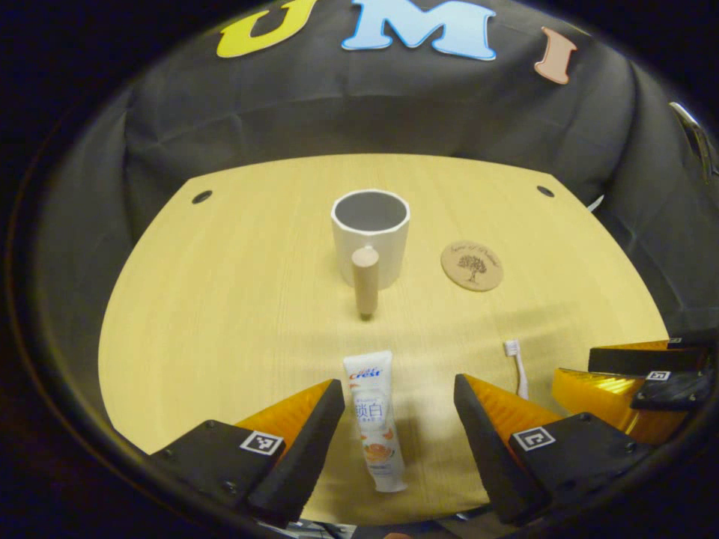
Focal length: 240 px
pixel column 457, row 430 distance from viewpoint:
0.151 m
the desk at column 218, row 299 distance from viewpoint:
0.256 m
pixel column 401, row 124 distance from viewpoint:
0.469 m
